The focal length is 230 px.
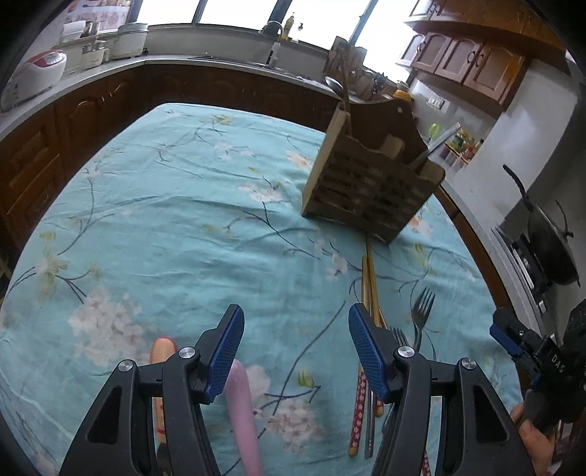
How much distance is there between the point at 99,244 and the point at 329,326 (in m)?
0.240

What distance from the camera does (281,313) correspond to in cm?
19.3

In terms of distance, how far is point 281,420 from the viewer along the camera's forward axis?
13.5 centimetres

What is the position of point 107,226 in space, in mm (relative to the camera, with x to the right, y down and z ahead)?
(-194, -27, 185)

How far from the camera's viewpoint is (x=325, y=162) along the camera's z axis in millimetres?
245

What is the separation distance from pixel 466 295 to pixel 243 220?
1.191 feet

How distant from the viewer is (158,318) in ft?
0.505

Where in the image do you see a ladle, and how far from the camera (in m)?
(339, 90), 0.221 m

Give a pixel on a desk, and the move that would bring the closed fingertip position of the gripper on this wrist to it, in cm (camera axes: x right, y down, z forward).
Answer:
(165, 205), offset (-14.3, -8.7, 9.9)

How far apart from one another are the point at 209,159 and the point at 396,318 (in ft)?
1.095

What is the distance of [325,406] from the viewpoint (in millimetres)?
149

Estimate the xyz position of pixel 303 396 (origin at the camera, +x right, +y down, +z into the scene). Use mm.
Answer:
(10, 112, 151)

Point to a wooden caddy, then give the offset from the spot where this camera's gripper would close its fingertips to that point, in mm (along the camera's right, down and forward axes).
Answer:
(370, 183), offset (95, -115, 123)

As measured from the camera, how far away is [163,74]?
3.013 ft

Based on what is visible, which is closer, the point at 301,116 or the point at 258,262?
the point at 258,262

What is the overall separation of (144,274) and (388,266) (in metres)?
0.272

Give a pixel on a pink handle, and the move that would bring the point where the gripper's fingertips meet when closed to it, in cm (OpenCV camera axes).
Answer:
(240, 399), offset (-3.5, 6.9, 0.3)

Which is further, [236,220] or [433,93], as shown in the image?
[433,93]

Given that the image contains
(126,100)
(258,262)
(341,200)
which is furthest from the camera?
(126,100)

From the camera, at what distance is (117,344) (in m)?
0.126

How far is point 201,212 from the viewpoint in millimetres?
241
